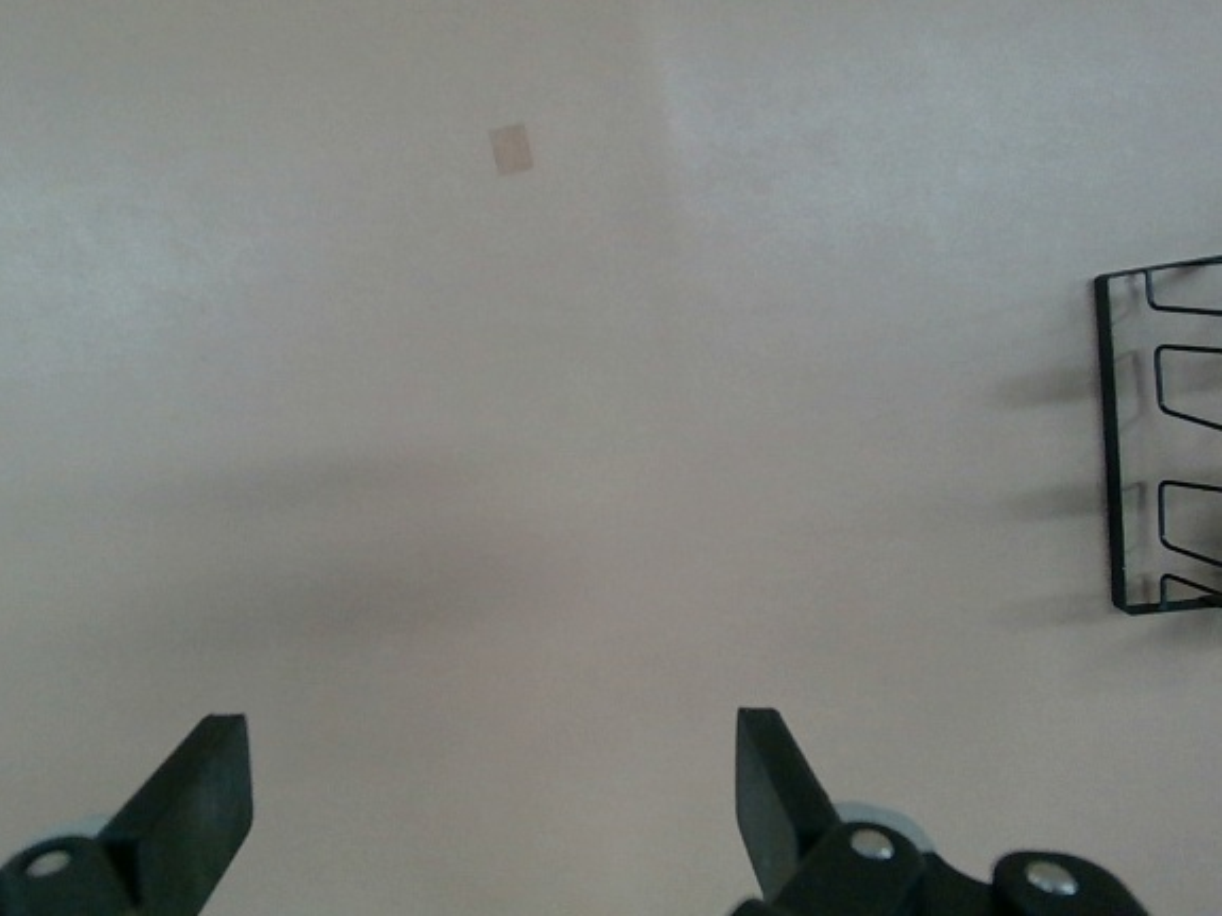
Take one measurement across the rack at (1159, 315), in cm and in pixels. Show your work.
True size ≈ 22.9 cm
Opposite edges: (1157, 266), (1157, 613)
Size in pixels = 613 − 266 = 347 px
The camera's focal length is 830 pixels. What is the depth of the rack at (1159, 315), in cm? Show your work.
Depth = focal length × true size ÷ size in pixels = 830 × 22.9 ÷ 347 = 54.8 cm
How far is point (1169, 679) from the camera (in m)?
0.554
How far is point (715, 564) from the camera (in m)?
0.561
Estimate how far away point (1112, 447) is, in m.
0.534
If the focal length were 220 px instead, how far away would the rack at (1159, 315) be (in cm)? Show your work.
Depth = focal length × true size ÷ size in pixels = 220 × 22.9 ÷ 347 = 14.5 cm
